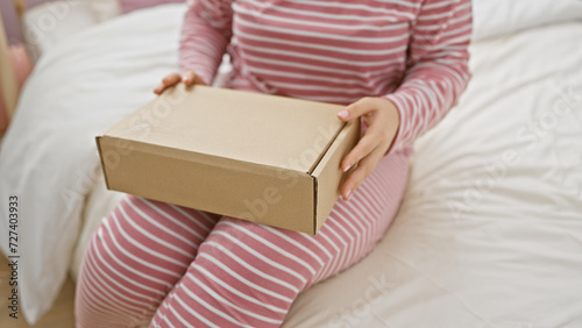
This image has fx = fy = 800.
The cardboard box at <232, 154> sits 98.2 centimetres from the camera.
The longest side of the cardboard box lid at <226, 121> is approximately 30.1 centimetres.
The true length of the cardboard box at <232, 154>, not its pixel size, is 30.9 centimetres.
